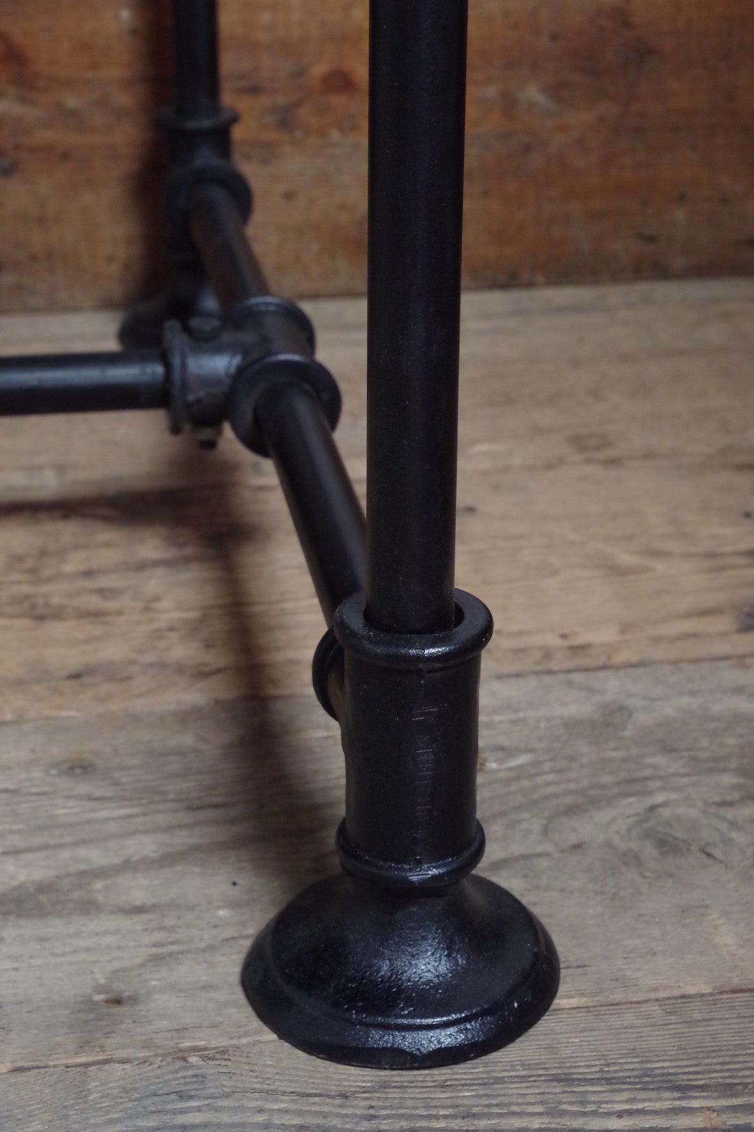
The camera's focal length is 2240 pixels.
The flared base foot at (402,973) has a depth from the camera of 77.2 cm.
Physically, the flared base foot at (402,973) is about 11.0 cm in length.
